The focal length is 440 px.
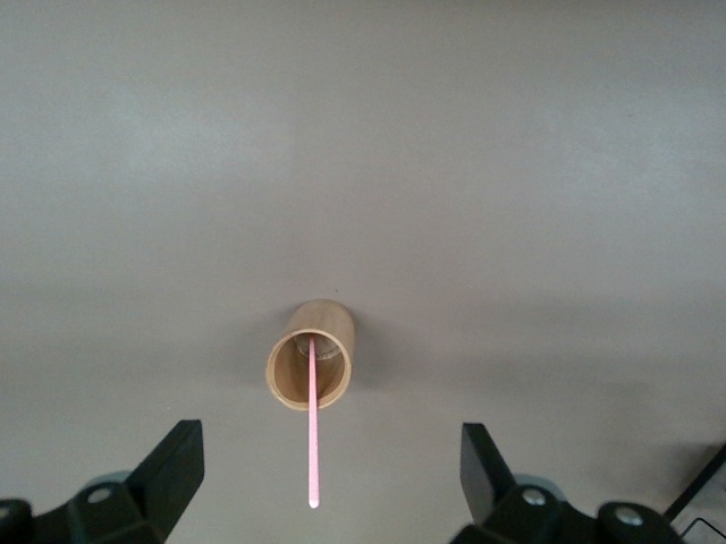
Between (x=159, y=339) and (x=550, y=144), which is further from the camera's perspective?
(x=159, y=339)

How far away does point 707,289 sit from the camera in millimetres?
517

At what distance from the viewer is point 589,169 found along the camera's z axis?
496 mm

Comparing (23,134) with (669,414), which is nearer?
(23,134)

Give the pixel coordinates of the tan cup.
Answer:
(309, 367)

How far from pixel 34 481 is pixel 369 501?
1.442 ft

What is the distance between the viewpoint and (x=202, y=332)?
535 millimetres

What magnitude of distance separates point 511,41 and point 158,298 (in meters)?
0.50

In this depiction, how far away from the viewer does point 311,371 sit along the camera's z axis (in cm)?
44.5

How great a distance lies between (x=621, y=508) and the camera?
3.88 inches

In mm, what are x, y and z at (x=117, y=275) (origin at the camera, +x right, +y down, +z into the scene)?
(-299, 3, 525)

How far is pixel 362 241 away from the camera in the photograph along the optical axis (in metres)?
0.51

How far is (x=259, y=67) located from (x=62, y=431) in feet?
1.69

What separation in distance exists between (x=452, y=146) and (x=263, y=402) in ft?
1.26

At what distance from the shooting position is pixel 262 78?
48.5 centimetres

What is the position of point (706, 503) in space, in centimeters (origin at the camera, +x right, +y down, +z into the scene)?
(43.4, 29.4, 55.6)

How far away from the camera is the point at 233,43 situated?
47.9 centimetres
